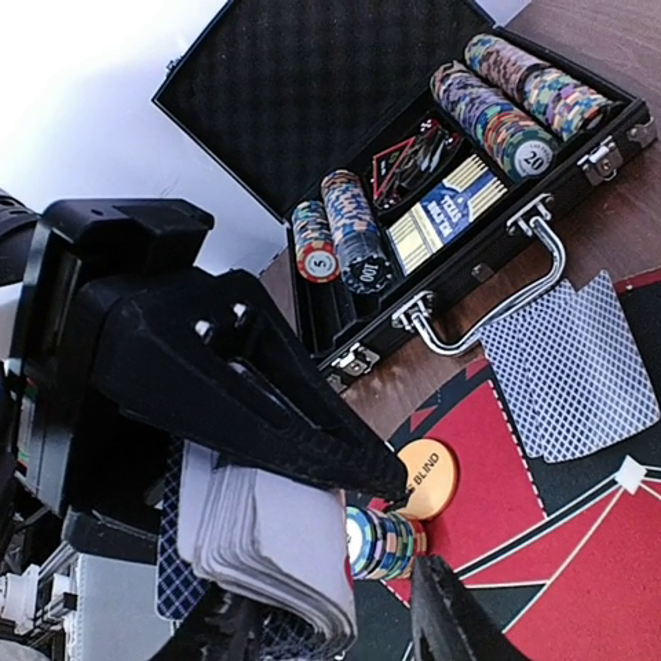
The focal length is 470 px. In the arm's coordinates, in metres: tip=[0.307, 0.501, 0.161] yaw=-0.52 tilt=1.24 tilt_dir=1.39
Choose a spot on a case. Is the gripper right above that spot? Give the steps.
Case: pixel (292, 90)
Spot straight below the gripper: (335, 578)
Error right in the picture ≈ -0.073 m
Error up in the picture ≈ 0.435 m
Picture right, in the arm's axes = (cos(yaw), sin(yaw)) = (cos(-0.52), sin(-0.52)) = (0.868, -0.497)
Picture up, in the arm's axes = (-sin(yaw), cos(yaw)) = (0.497, 0.868)
Move = error right × picture right + error up × picture up = -0.073 × (0.868, -0.497) + 0.435 × (0.497, 0.868) = (0.153, 0.414) m
Target = tip + move = (0.307, 0.501) + (0.153, 0.414) = (0.460, 0.915) m
Distance to move = √(0.153² + 0.414²) = 0.441 m
Lined up (within 0.02 m)? 0.441 ≥ 0.02, so no
